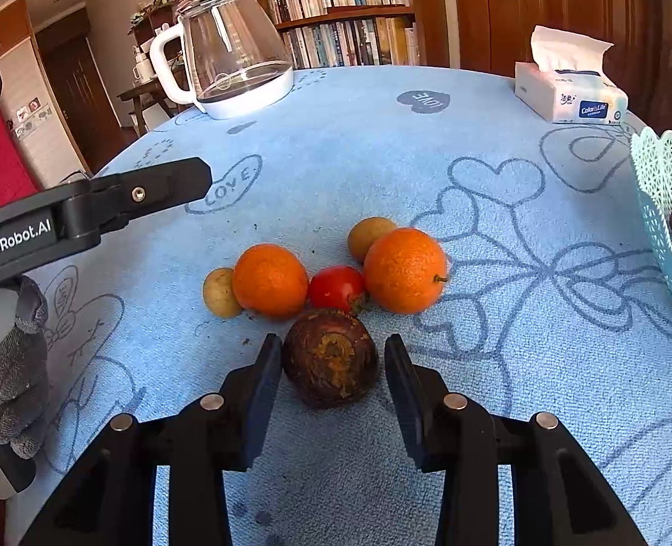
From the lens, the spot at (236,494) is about 10 cm away.
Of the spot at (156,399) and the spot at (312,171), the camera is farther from the spot at (312,171).
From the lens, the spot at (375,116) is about 29 cm away.
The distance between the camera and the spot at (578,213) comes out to 16 cm.
